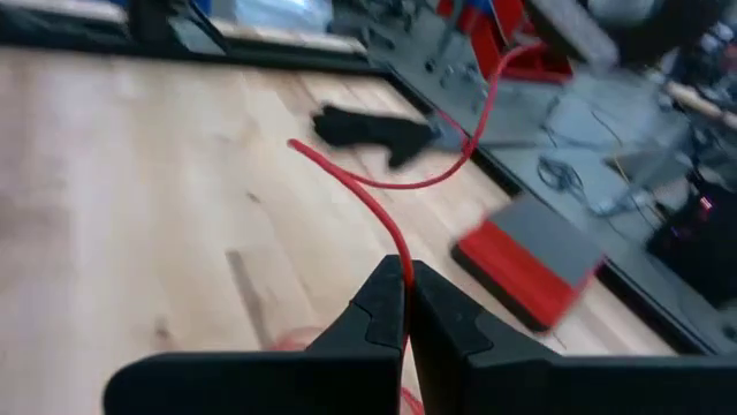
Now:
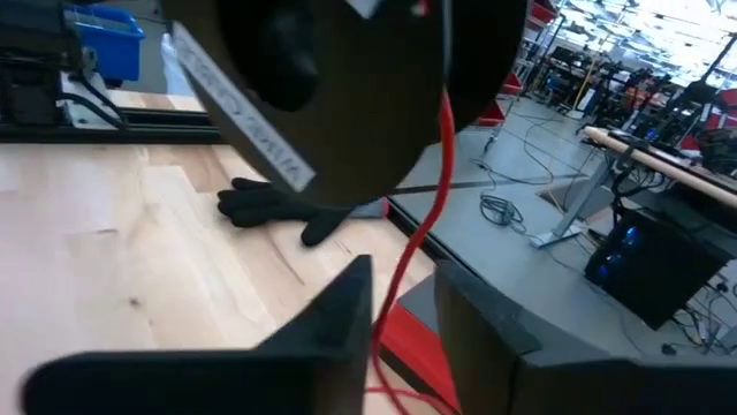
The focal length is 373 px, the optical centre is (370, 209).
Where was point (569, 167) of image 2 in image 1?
[641, 134]
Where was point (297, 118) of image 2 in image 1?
moved
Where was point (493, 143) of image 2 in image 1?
[558, 104]
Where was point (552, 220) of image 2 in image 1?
[615, 189]
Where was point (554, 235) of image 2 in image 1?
[615, 204]
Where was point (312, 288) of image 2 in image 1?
[400, 206]
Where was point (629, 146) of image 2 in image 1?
[721, 111]
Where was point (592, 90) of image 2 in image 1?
[677, 48]
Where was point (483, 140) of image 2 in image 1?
[546, 99]
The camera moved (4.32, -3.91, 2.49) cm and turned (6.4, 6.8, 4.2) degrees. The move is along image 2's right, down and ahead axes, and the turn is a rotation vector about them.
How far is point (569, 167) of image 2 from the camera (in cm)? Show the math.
Same point in image 1: (641, 134)
Lens distortion: small
Without the rotation = (641, 134) rotated by (-6.4, -6.8, -4.2) degrees = (570, 164)
Parallax in y = 164 - 167 = -3 px, too small to triangulate
Estimated depth ≈ 402.0 cm
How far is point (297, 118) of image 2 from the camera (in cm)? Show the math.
Same point in image 1: it moved, so can't triangulate
Estimated depth ≈ 7.0 cm
